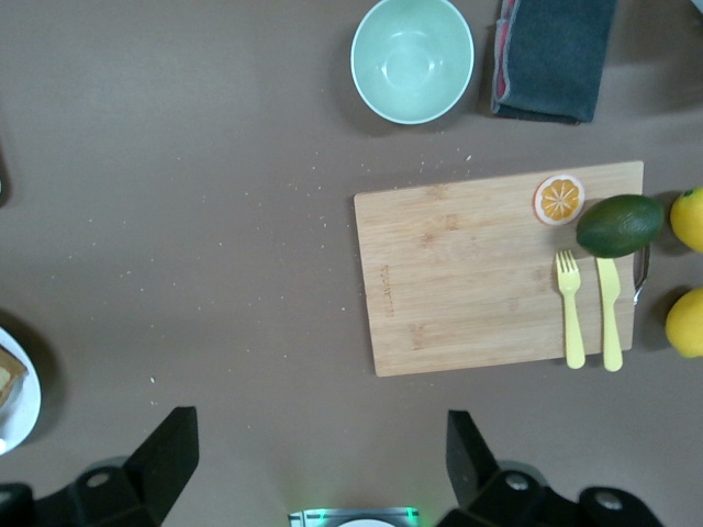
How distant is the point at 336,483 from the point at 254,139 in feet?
1.621

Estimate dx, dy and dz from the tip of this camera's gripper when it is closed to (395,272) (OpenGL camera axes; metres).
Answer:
(0.061, 0.051, -0.351)

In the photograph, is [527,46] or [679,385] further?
[679,385]

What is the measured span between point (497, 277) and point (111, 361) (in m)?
0.521

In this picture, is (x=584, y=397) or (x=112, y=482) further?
(x=584, y=397)

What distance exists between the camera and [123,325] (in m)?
0.560

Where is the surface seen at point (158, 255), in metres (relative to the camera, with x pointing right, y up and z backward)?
(-0.245, 0.013, -0.531)

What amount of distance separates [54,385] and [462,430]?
65.5 centimetres

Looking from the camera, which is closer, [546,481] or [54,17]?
[54,17]

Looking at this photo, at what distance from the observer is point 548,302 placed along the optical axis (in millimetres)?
521

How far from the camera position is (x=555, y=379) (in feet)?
1.862

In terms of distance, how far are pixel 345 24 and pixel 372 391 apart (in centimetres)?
45.0

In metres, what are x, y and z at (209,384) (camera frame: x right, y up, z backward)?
(-0.199, -0.164, -0.582)

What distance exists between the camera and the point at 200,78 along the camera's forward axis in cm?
47.2

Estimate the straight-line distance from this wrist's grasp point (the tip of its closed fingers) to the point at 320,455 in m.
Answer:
0.496

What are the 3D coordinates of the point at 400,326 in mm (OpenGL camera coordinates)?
(58, -77, -535)

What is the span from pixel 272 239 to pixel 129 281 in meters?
0.197

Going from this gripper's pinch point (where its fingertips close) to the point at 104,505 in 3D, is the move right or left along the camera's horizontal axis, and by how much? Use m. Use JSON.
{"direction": "left", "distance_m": 0.046}

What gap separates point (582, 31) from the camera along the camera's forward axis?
1.427 ft

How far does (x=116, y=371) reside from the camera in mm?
580

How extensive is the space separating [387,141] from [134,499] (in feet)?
1.452

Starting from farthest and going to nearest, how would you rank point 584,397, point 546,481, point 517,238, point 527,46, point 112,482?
point 546,481, point 584,397, point 517,238, point 527,46, point 112,482

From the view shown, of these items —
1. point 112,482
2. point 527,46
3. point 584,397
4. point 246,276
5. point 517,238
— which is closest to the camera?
point 112,482

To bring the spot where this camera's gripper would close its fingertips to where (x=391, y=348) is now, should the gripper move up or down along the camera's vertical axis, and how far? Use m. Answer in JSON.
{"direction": "down", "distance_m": 0.047}

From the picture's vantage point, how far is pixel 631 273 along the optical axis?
50.9 cm

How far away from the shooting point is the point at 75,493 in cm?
10.0

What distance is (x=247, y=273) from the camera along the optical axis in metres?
0.536
